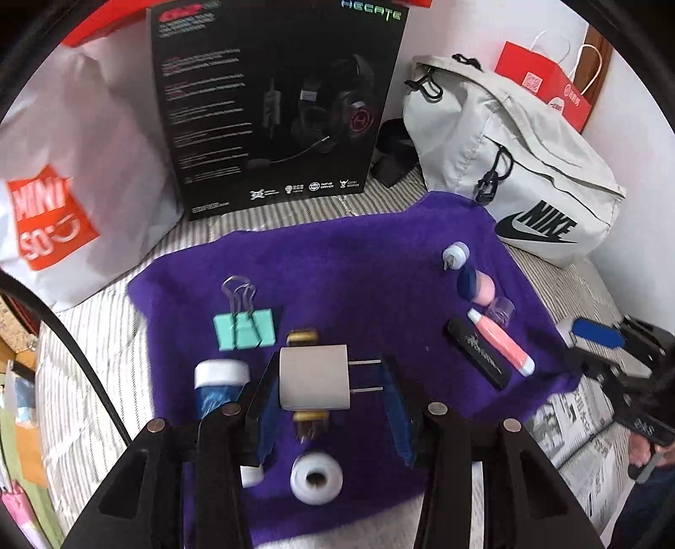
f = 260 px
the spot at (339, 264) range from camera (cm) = 22.7
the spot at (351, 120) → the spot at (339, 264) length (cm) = 14.4
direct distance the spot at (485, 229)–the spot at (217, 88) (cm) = 29.2
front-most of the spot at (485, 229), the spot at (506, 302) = spot at (506, 302)
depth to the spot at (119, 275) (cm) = 19.4
